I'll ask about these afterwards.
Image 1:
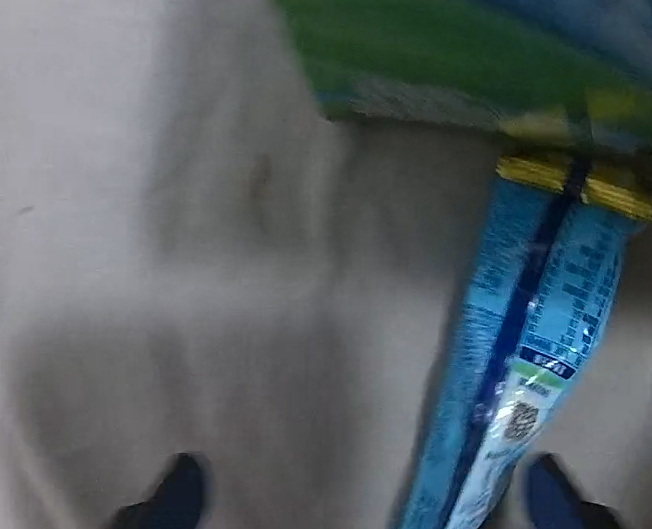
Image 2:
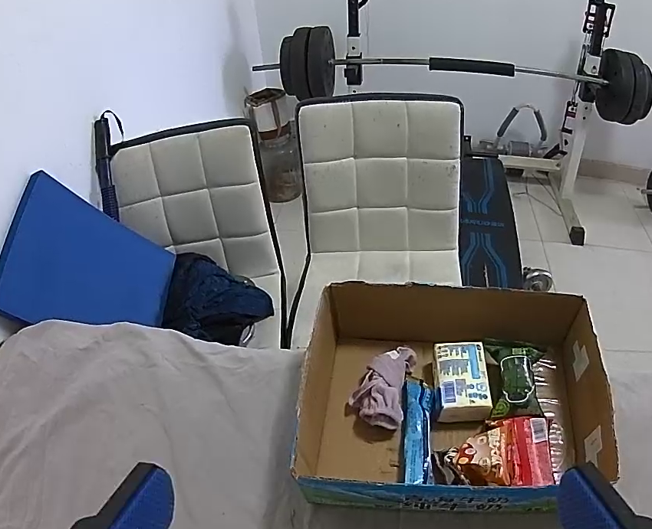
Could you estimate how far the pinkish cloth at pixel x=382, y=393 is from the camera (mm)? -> 487 mm
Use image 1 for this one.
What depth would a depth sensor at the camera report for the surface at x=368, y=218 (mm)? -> 102 mm
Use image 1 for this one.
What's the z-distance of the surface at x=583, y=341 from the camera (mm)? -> 84 mm
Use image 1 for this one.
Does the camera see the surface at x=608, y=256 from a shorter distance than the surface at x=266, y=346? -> Yes
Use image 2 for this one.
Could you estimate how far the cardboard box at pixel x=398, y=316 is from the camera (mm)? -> 564 mm
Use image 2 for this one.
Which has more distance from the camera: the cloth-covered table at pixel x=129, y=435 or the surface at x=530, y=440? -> The cloth-covered table at pixel x=129, y=435
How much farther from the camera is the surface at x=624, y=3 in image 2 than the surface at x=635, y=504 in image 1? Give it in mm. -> 1306 mm
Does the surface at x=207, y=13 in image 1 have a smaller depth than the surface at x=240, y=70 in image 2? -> Yes
